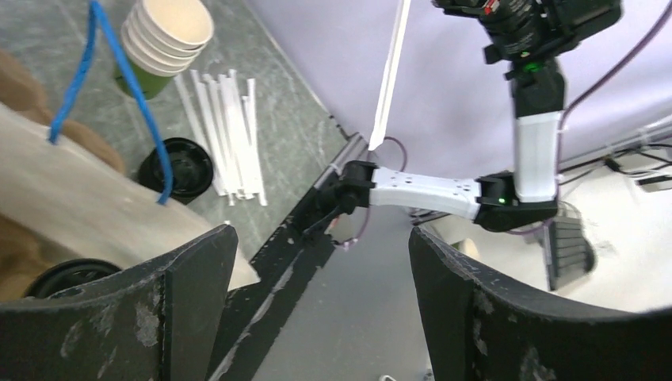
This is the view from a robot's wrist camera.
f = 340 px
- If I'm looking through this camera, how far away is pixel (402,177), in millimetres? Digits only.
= 629
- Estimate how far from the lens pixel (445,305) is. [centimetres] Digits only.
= 9.9
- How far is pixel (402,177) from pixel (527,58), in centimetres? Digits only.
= 28.5
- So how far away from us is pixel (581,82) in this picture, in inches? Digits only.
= 26.7
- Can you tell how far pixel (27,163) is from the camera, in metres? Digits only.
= 0.244
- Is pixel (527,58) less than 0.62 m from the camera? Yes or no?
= Yes.
